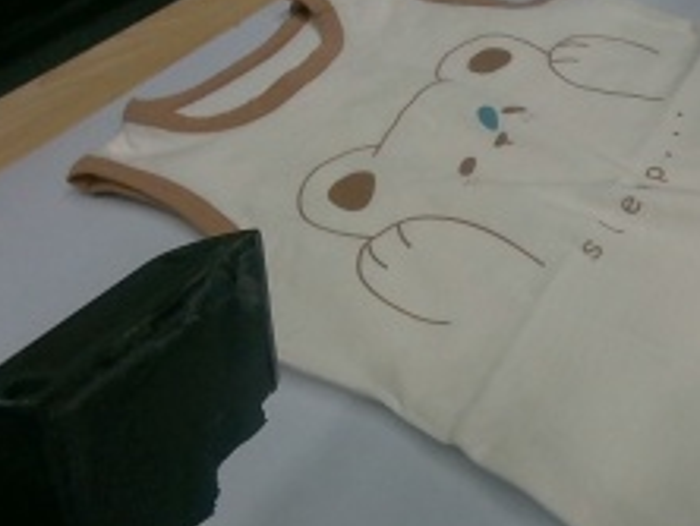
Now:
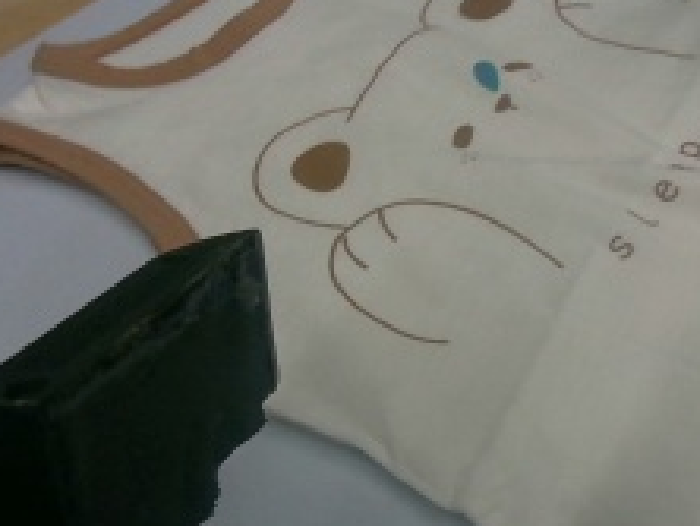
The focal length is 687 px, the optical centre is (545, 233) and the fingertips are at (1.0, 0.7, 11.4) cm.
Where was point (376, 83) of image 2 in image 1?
[398, 125]
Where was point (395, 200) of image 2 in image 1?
[411, 216]
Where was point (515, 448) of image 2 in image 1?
[499, 399]
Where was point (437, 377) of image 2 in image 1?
[440, 348]
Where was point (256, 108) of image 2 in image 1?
[301, 147]
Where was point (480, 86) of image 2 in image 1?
[482, 126]
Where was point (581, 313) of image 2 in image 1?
[557, 300]
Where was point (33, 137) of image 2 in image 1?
[124, 171]
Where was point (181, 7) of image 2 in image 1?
[241, 68]
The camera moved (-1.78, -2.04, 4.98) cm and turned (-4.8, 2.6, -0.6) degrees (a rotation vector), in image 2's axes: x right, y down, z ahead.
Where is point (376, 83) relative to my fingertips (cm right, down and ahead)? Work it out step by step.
Match in image 1: (398, 125)
Lens distortion: small
Without the rotation = (398, 125) rotated by (4.8, -2.6, 0.6) degrees = (364, 62)
Disparity in y = 62 - 83 = -21 px
Pixels from centre = 62 - 233 = -171 px
Depth = (focal length * move down - pixels from centre * move ahead) / disparity = (687 * (-2.04) - (-171) * 4.98) / (-21) = (-1401.48 - (-851.58)) / (-21) = -549.9 / (-21) = 26.2 cm
Right of the camera = (x - centre x) * depth / focal length = (376 - 545) * 26.2 / 687 = -6.4 cm
Down from the camera = (y - centre y) * depth / focal length = (83 - 233) * 26.2 / 687 = -5.7 cm
Offset = (right, down, depth) - fingertips = (-6.4, -5.7, 26.2) - (1.0, 0.7, 11.4) = (-7.4, -6.4, 14.8) cm
Is that point where the fingertips would close? no
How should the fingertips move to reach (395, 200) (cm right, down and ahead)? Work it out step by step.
Match in image 1: (411, 216)
Lens distortion: small
Without the rotation = (411, 216) rotated by (4.8, -2.6, 0.6) degrees = (378, 156)
Disparity in y = 156 - 200 = -44 px
Pixels from centre = 156 - 233 = -77 px
Depth = (focal length * move down - pixels from centre * move ahead) / disparity = (687 * (-2.04) - (-77) * 4.98) / (-44) = (-1401.48 - (-383.46)) / (-44) = -1018.02 / (-44) = 23.1 cm
Right of the camera = (x - centre x) * depth / focal length = (395 - 545) * 23.1 / 687 = -5.0 cm
Down from the camera = (y - centre y) * depth / focal length = (200 - 233) * 23.1 / 687 = -1.1 cm
Offset = (right, down, depth) - fingertips = (-5.0, -1.1, 23.1) - (1.0, 0.7, 11.4) = (-6.0, -1.8, 11.7) cm
Is that point where the fingertips would close? no
